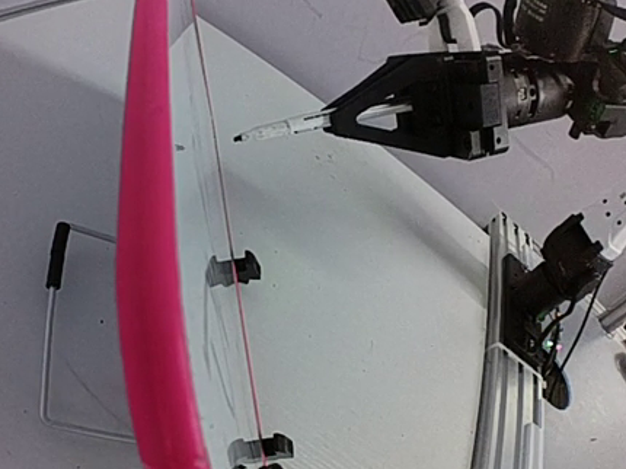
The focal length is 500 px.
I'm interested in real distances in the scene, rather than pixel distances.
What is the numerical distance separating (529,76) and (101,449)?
380 millimetres

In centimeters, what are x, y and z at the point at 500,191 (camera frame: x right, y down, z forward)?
(30.8, -6.9, 77.6)

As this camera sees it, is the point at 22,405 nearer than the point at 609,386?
Yes

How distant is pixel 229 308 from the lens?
1.295 feet

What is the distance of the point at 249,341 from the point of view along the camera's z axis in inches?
15.19

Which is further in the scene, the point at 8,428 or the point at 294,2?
the point at 294,2

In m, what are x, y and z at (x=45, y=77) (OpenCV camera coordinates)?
(-0.279, -0.168, 0.453)

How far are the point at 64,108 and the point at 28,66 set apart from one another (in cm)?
8.0

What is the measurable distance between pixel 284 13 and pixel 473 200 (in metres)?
0.430

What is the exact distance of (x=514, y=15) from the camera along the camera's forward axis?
315 mm

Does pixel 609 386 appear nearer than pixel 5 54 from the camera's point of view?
No

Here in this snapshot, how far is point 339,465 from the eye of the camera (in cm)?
35.6

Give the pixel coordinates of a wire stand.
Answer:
(50,325)

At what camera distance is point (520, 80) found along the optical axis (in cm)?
31.6

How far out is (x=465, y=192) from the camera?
2.626 ft

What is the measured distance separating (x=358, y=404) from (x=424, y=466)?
0.086 m

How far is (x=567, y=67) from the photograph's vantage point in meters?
0.326

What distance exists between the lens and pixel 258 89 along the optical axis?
2.177 ft

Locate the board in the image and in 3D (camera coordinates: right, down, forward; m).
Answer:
[140,252], at (-0.017, 0.002, 0.048)

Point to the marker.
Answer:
[278,128]
